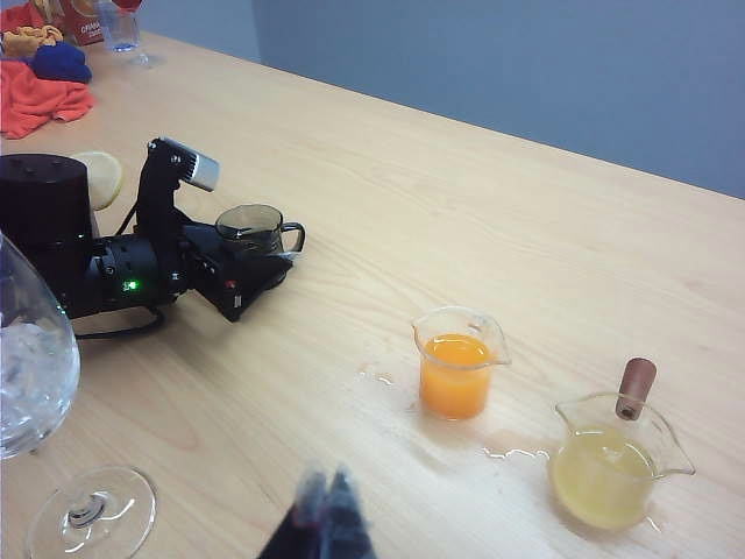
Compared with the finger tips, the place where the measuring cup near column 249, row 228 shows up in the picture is higher.
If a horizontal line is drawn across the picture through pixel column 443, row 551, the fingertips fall above it.
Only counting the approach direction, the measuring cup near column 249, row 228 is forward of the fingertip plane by 34 cm.
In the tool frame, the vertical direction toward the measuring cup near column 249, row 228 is down.
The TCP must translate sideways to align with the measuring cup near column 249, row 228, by 11 cm left.
